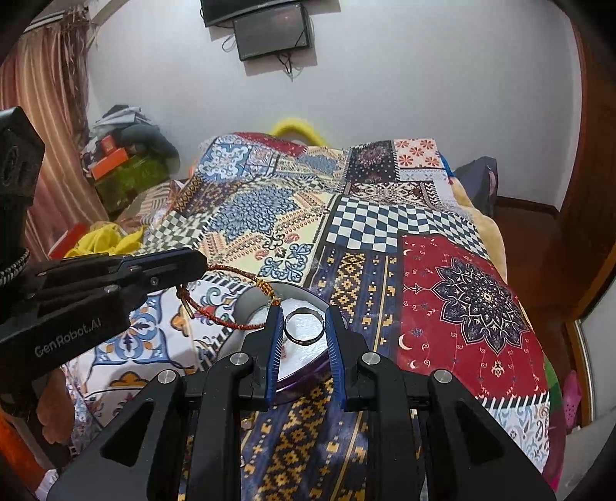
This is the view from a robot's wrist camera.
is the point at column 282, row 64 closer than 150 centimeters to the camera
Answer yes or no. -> Yes.
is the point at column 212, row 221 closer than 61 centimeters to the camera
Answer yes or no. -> Yes.
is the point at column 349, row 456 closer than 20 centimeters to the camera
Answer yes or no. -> Yes.
